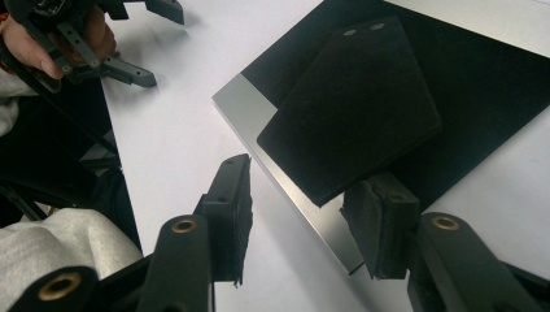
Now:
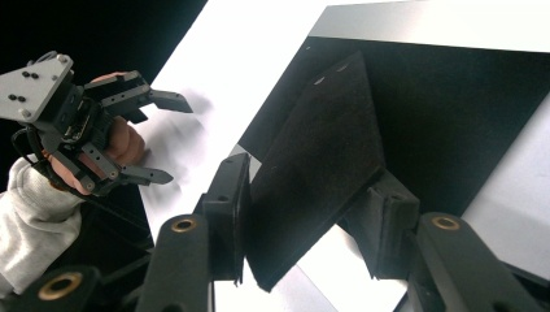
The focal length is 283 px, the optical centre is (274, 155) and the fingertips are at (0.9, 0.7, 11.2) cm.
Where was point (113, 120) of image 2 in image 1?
[91, 7]
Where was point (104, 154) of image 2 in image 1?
[83, 39]
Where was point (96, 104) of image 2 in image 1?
out of view
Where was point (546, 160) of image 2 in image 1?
[543, 149]
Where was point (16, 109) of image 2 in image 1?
out of view
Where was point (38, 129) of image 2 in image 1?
out of view
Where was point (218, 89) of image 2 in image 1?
[216, 6]
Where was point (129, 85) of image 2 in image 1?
out of view
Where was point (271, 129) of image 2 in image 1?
[284, 68]
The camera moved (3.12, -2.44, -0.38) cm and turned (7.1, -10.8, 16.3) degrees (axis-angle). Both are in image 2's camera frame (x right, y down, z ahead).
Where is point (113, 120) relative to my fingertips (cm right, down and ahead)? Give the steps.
Same point in image 1: (91, 7)
Lens distortion: small
Corrected for the turn = (91, 7) rotated by (-7.1, 10.8, -16.3) degrees = (141, 102)
Parallax in x = 141 − 113 = 28 px
Pixels from centre = 141 − 274 = -133 px
Depth = (focal length × move right − pixels from centre × move ahead) / parallax = (283 × 3.12 − (-133) × (-0.38)) / 28 = (882.96 − 50.54) / 28 = 832.42 / 28 = 29.7 cm
Right of the camera = (x − centre x) × depth / focal length = (113 − 274) × 29.7 / 283 = -16.9 cm
Down from the camera = (y − centre y) × depth / focal length = (120 − 155) × 29.7 / 283 = -3.7 cm
From the fingertips = (right, down, depth) − fingertips = (-16.9, -3.7, 29.7) − (0.9, 0.7, 11.2) = (-17.8, -4.4, 18.5) cm
Between the fingers? no
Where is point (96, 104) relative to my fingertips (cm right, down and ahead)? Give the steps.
Same point in image 1: out of view, so can't triangulate
Depth by eye ≈ 27.0 cm
Right of the camera = (x − centre x) × depth / focal length = (96 − 274) × 27.0 / 283 = -17.0 cm
Down from the camera = (y − centre y) × depth / focal length = (104 − 155) × 27.0 / 283 = -4.9 cm
From the fingertips = (right, down, depth) − fingertips = (-17.0, -4.9, 27.0) − (0.9, 0.7, 11.2) = (-17.9, -5.6, 15.8) cm
Between the fingers? no
